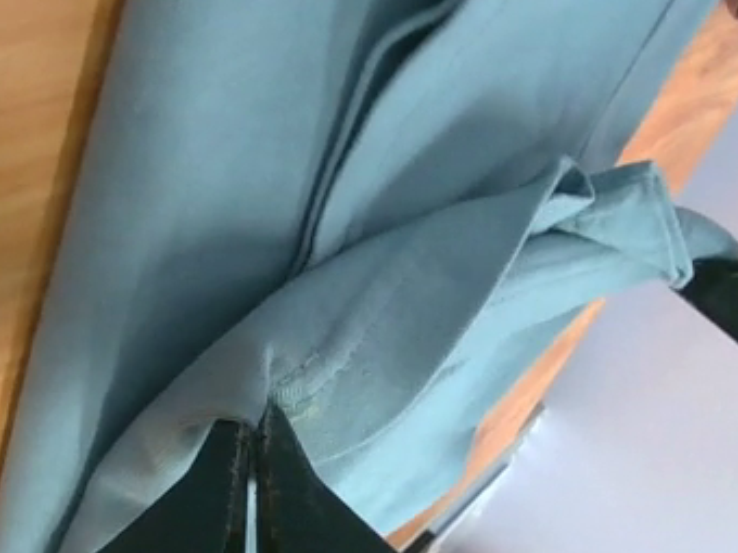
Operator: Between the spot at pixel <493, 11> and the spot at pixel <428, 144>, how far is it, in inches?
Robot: That's roughly 1.3 in.
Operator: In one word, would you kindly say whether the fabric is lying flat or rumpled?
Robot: Rumpled
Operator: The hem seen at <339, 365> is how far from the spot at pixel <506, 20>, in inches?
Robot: About 3.3 in apart.
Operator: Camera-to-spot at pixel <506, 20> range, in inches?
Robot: 7.5 in or so.
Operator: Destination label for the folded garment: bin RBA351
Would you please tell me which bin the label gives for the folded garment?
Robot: Bin RBA351
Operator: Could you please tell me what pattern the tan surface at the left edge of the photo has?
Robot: Wood grain
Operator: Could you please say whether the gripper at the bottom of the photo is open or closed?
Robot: The gripper is closed.
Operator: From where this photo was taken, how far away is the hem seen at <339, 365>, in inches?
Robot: Around 6.7 in.
